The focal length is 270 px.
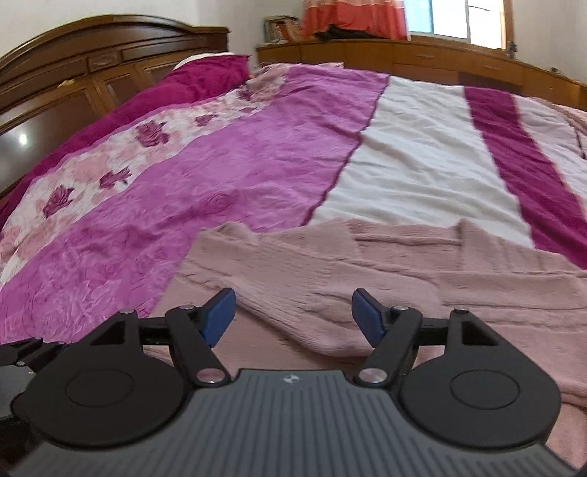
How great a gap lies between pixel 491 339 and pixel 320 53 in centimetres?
239.6

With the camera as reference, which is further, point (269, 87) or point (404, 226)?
point (269, 87)

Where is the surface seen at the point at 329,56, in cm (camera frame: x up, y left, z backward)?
(141.7, -30.6, -191.8)

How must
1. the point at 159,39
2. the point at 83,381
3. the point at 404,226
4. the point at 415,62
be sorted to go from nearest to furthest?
the point at 83,381 → the point at 404,226 → the point at 159,39 → the point at 415,62

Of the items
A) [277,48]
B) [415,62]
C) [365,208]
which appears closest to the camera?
[365,208]

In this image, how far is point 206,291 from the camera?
0.242m

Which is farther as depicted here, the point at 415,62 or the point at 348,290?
the point at 415,62

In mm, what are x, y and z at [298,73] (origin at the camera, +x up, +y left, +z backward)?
(649, -25, -1013)

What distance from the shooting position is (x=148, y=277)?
0.917 feet

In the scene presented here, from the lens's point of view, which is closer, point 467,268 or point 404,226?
point 467,268

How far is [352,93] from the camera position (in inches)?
29.91

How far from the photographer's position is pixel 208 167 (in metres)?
0.502

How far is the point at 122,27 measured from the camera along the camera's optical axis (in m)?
0.887

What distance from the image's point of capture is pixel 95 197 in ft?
1.532

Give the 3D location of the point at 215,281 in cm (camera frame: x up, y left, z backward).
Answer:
(-5.0, 7.3, -25.1)

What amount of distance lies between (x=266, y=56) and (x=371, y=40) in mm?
940

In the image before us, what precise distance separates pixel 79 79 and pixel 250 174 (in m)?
1.041

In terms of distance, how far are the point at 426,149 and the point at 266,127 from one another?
1.331 ft

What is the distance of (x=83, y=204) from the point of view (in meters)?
0.446

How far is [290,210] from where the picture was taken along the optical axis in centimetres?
36.0

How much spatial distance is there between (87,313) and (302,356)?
0.774ft

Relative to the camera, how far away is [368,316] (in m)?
0.105

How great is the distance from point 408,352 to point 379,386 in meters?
0.019
